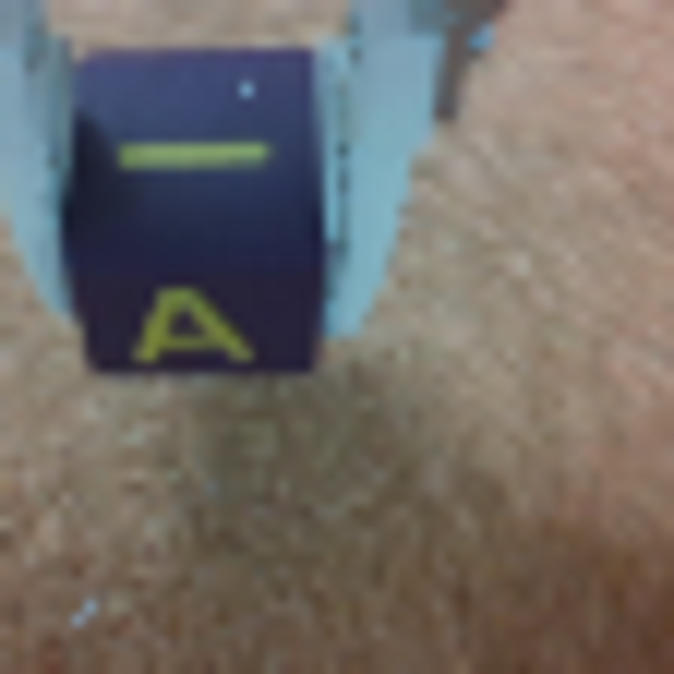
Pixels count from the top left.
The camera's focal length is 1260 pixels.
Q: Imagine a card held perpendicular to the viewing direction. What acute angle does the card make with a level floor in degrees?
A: 28
